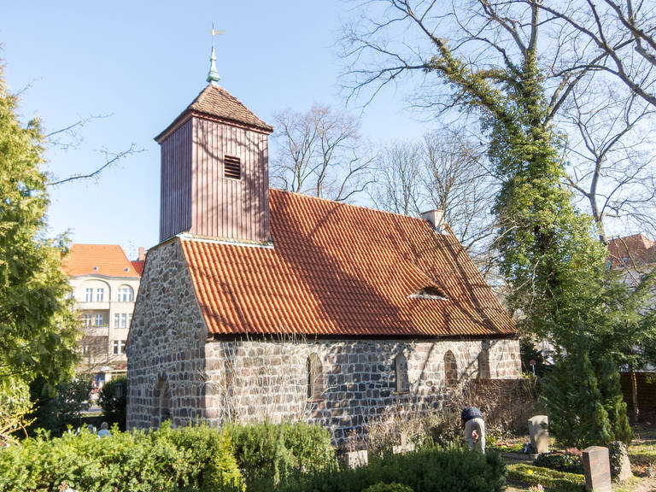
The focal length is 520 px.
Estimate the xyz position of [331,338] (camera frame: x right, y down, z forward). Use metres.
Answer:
(0.09, 2.23, 12.57)

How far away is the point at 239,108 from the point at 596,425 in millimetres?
11361

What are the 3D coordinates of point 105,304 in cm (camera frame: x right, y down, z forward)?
(-1863, 490, 4372)

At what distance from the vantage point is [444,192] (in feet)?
89.6

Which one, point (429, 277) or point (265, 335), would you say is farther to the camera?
point (429, 277)

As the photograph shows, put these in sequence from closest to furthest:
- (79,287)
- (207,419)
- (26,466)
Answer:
1. (26,466)
2. (207,419)
3. (79,287)

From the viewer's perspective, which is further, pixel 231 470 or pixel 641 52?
pixel 641 52

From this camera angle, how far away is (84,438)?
22.4 ft

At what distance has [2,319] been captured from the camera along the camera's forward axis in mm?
8984

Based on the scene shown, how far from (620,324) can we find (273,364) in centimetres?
847

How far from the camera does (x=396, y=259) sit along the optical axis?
16.8 m

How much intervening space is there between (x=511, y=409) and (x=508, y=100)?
9416mm

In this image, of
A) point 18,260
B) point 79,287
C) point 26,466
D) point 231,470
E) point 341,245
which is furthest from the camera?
point 79,287

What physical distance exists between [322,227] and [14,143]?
8625mm

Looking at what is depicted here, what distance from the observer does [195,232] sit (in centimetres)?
1285

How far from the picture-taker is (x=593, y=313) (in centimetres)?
1377

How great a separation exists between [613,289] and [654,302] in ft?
4.32

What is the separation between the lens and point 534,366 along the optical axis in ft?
69.8

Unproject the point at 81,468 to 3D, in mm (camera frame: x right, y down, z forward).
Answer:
(-3022, 2729, 6402)

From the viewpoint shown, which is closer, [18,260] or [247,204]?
[18,260]

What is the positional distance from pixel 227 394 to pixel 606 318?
9499mm

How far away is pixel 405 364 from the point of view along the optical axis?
46.5 feet

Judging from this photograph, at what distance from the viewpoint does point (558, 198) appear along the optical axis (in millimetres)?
16219
